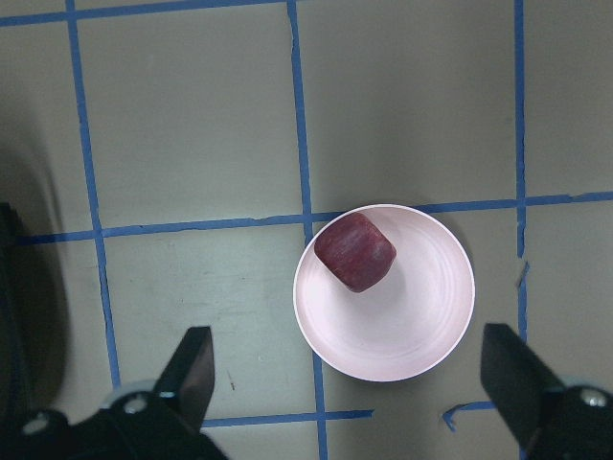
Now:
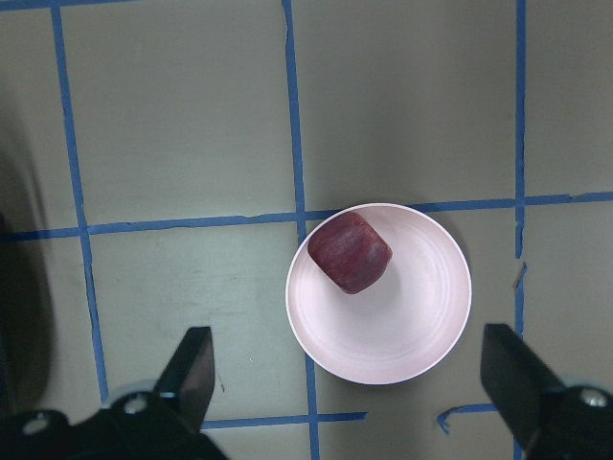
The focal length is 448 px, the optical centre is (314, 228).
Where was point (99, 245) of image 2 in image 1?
[113, 248]
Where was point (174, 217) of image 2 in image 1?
[185, 219]
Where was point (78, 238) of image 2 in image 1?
[92, 240]
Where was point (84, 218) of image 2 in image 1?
[99, 221]
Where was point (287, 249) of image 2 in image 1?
[295, 250]
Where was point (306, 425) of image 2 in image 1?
[314, 422]
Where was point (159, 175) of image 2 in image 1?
[170, 180]
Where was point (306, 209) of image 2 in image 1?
[313, 211]
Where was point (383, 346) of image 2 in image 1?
[389, 344]
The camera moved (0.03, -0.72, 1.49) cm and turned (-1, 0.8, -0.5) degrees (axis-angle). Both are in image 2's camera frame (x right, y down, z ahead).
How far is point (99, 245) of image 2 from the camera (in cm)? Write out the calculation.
Same point in image 1: (113, 248)
Lens distortion: small
Corrected for the turn = (113, 248) rotated by (1, -0.8, 0.5) degrees = (105, 238)
Parallax in y = 238 - 245 = -7 px, too small to triangulate
Depth by eye ~ 49.5 cm
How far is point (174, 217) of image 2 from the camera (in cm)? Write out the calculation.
Same point in image 1: (185, 219)
Lens distortion: small
Corrected for the turn = (185, 219) rotated by (1, -0.8, 0.5) degrees = (178, 210)
Parallax in y = 210 - 217 = -7 px, too small to triangulate
Depth by eye ~ 49.1 cm
